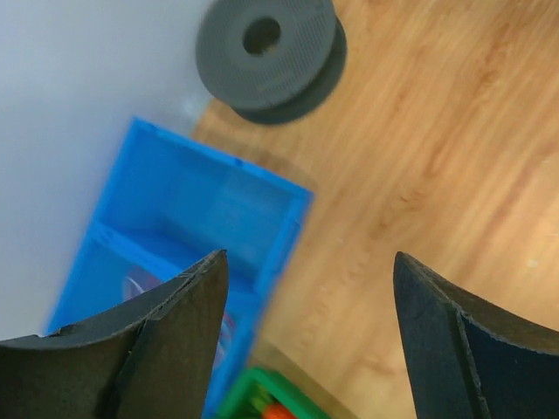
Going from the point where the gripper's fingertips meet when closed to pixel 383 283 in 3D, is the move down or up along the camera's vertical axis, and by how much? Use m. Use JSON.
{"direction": "down", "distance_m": 0.071}

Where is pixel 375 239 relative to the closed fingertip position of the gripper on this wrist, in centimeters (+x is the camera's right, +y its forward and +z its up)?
(10.7, 31.4, -1.9)

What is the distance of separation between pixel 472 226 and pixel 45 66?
508mm

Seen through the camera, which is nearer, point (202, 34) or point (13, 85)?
point (13, 85)

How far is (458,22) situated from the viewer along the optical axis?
45.8cm

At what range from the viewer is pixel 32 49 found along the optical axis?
1.361 ft

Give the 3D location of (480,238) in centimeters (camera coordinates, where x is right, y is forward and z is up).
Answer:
(23.1, 41.3, -3.4)

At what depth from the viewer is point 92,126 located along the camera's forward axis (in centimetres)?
51.0

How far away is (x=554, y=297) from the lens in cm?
37.5

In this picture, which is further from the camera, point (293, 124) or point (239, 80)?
point (293, 124)

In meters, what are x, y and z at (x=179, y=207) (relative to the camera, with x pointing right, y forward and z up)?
(-0.149, 0.585, 0.003)

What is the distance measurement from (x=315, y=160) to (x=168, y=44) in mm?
255

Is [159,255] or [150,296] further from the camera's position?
[159,255]

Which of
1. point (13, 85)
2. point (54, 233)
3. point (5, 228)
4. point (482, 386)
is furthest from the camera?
point (54, 233)

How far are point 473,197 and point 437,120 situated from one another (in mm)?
105

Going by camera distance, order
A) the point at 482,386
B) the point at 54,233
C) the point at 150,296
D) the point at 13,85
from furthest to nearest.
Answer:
1. the point at 54,233
2. the point at 13,85
3. the point at 150,296
4. the point at 482,386

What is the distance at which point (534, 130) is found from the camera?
1.329 ft

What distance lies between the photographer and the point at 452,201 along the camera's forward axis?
43.1 cm

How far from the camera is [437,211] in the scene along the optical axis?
0.437 meters

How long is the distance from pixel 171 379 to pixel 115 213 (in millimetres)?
461

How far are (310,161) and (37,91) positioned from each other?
32.4 cm

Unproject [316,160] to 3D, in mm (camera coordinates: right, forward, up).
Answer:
(51, 510, 67)

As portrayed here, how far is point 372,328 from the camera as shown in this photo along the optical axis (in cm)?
44.9

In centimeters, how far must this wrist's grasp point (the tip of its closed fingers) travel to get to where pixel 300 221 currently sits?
32.5

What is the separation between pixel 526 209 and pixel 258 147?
35.1 cm

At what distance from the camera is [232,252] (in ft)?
1.763

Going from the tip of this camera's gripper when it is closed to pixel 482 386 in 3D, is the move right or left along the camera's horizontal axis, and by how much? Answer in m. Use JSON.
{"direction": "right", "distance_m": 0.026}
